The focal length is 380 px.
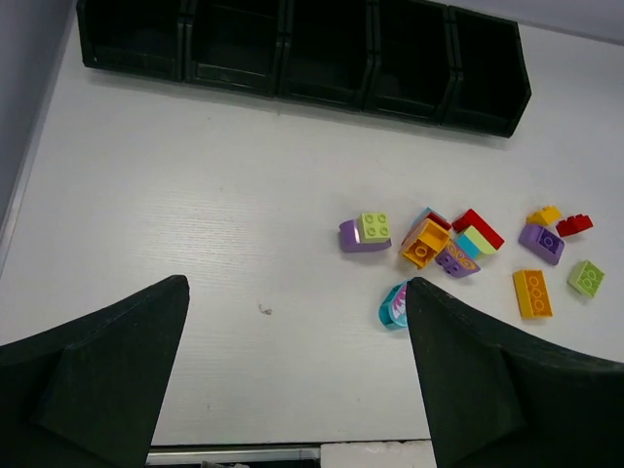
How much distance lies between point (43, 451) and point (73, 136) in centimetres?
48.9

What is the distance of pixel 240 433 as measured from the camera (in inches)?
15.67

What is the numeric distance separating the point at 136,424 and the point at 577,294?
61.0 cm

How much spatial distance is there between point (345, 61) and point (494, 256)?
361mm

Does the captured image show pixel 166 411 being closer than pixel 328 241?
Yes

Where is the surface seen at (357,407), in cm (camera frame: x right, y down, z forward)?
(5.6, 18.9, 42.9)

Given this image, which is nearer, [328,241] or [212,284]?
[212,284]

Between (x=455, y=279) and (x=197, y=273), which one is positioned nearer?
(x=197, y=273)

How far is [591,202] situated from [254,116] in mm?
540

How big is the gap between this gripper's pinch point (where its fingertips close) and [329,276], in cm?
32.6

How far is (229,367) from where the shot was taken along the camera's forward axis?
41.7cm

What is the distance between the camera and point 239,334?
16.90 inches

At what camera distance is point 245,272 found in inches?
17.85

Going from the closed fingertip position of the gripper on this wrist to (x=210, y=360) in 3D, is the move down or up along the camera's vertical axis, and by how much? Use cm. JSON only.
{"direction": "down", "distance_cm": 11.4}

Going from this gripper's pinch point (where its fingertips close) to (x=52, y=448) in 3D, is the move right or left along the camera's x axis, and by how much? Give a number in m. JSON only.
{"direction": "left", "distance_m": 0.045}

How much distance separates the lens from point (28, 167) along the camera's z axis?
1.462ft

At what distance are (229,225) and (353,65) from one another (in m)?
0.31

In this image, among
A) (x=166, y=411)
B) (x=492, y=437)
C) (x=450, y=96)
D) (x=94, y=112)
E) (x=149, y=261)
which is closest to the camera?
(x=492, y=437)

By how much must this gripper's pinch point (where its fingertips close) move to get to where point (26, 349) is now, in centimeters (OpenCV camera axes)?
(-5.1, 0.5, -7.3)

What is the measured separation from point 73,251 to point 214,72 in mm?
276

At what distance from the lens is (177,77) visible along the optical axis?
0.49m

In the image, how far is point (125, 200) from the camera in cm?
45.2

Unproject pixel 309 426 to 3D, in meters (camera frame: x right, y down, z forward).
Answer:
(0.002, 0.203, 0.413)

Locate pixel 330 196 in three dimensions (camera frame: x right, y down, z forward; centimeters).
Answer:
(2.9, -5.8, 50.8)

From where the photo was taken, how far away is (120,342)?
3.82 inches

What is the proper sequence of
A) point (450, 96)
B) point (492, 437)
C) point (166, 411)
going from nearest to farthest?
1. point (492, 437)
2. point (166, 411)
3. point (450, 96)

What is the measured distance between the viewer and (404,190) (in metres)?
0.54
